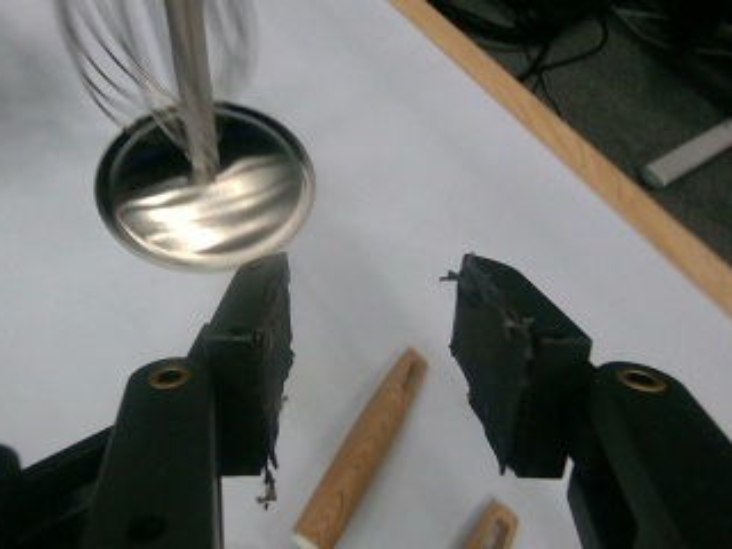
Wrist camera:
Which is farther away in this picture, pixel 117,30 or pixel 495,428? Pixel 117,30
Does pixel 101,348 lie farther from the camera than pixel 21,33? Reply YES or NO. NO
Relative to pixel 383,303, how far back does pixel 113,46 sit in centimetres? Roughly 6.5 cm
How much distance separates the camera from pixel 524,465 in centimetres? Roughly 8.1 cm
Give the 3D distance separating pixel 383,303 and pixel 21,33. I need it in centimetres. Roughly 35.8 cm
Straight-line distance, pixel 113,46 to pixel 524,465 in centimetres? Roughly 43.4 cm
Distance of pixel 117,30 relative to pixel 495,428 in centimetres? Roughly 44.4 cm
